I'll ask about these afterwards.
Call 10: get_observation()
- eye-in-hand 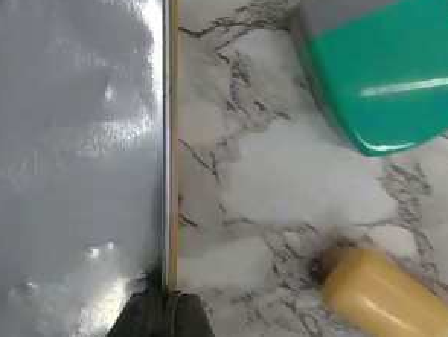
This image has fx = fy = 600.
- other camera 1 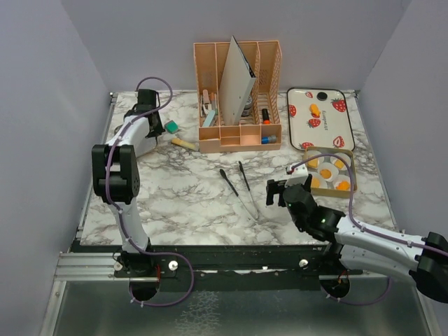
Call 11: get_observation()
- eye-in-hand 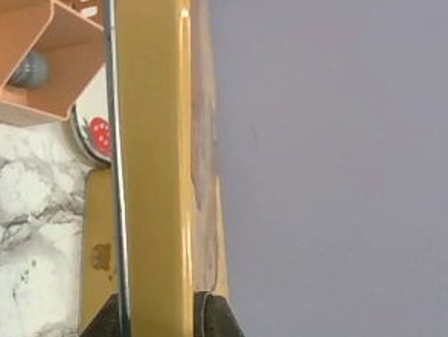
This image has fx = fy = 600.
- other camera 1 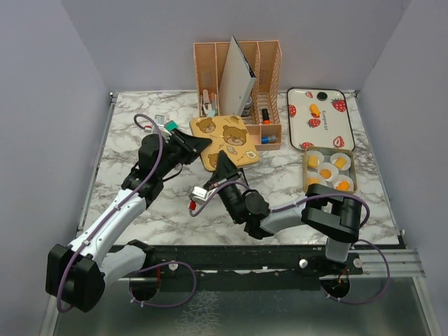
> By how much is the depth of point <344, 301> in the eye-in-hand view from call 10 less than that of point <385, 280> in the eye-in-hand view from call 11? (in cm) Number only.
59.6
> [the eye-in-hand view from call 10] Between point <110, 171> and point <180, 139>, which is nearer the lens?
point <110, 171>
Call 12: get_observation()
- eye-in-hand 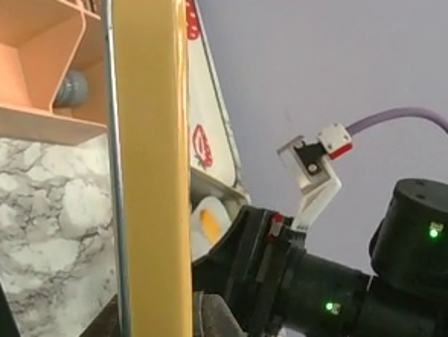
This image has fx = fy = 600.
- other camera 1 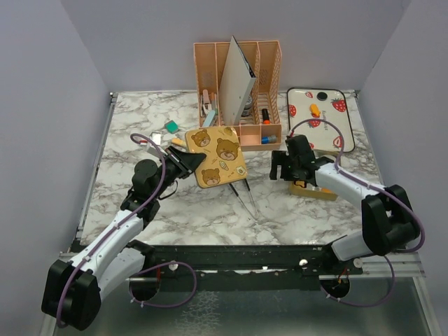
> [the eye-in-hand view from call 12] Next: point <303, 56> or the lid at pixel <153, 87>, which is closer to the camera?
lid at pixel <153, 87>
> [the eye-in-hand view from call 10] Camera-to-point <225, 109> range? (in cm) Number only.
19.8
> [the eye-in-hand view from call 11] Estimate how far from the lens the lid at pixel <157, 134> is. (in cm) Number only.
9.1
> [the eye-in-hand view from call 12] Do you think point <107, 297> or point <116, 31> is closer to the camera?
point <116, 31>
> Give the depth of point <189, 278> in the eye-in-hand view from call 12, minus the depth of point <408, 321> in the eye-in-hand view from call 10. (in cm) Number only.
-9.6
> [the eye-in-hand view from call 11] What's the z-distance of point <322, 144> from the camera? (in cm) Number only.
84.5
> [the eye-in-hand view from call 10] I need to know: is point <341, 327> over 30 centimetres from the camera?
No
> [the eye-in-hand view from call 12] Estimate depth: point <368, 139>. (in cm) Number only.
84.2
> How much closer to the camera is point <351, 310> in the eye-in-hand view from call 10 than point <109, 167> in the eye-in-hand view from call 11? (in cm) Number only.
41.0
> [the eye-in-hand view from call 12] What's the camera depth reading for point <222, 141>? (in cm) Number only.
81.6
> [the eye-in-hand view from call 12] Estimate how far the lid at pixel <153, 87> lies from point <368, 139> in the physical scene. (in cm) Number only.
78.0
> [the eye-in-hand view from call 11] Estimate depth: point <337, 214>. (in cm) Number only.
82.3
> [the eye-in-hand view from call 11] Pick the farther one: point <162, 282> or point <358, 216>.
point <358, 216>
